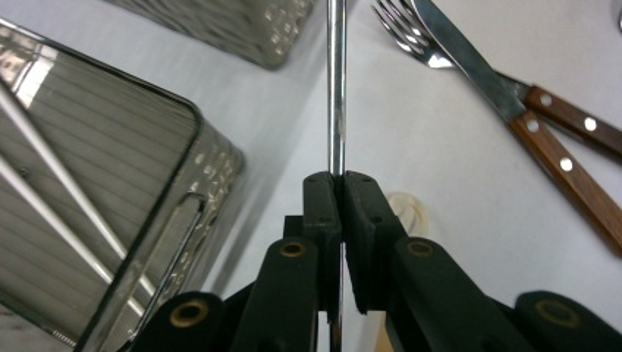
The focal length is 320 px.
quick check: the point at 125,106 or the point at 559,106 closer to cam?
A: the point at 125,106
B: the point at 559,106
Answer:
B
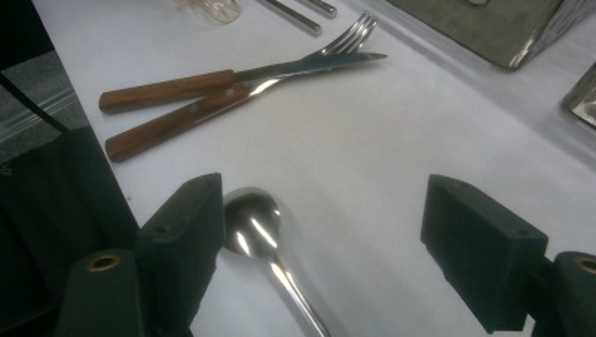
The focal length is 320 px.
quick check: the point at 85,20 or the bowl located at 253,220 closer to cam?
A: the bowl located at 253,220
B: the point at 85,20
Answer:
A
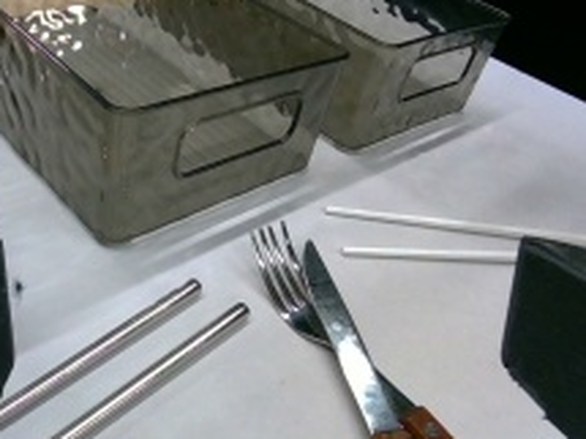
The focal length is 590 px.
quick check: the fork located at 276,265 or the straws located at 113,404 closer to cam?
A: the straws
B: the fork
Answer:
A
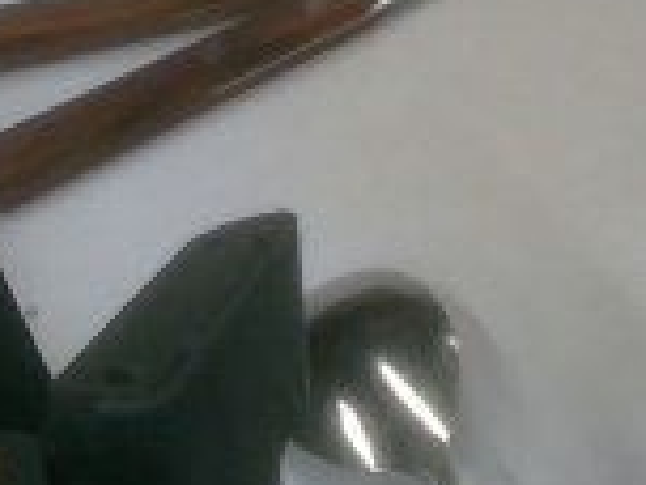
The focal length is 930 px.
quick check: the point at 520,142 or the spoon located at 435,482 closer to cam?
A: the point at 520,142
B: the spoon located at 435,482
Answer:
B
